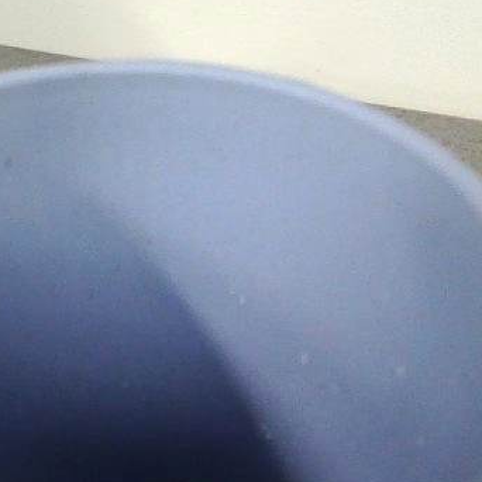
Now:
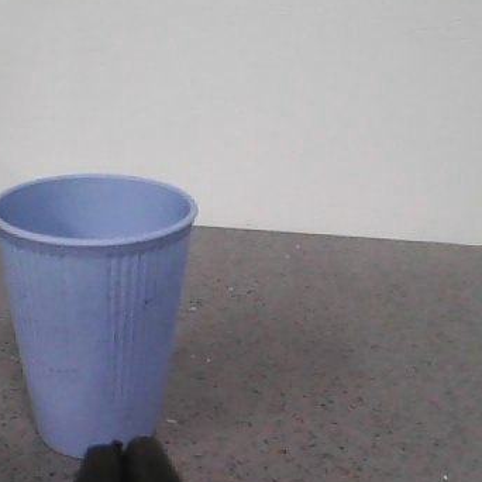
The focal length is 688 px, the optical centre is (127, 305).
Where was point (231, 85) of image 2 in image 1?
out of view
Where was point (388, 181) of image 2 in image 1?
out of view
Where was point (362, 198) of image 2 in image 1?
out of view
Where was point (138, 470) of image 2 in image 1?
on the gripper
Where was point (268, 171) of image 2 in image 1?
out of view
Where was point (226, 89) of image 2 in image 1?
out of view
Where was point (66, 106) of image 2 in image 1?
out of view
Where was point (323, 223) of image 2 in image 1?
out of view
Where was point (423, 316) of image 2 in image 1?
out of view
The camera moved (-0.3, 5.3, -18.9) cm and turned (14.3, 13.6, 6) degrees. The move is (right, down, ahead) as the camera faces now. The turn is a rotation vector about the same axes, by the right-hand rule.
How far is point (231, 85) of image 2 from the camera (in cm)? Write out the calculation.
In image 1: out of view, so can't triangulate
Depth by eye ~ 51.7 cm
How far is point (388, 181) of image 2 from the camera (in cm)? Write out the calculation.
In image 1: out of view, so can't triangulate
Depth by eye ~ 51.7 cm
